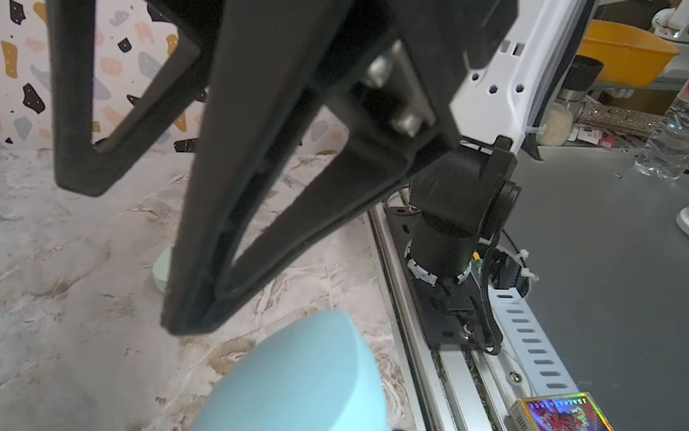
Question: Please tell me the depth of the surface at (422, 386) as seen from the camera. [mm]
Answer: 326 mm

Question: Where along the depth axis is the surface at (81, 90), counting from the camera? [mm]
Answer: 99 mm

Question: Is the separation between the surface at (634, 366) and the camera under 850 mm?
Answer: Yes

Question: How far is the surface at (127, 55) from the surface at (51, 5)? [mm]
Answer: 549 mm

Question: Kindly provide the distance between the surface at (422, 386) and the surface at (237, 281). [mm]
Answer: 285 mm

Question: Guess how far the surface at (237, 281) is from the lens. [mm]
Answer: 87 mm

